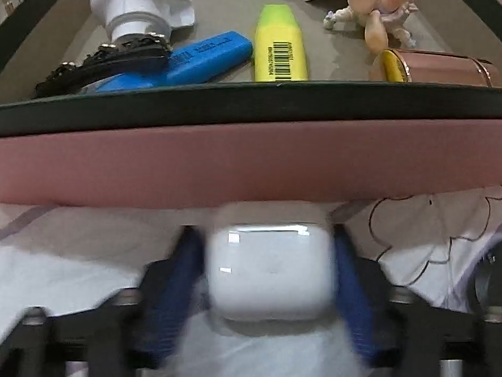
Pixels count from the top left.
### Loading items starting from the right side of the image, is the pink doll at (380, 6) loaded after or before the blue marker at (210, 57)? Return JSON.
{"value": "before"}

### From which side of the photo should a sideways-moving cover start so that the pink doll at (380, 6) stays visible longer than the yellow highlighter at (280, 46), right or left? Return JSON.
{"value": "left"}

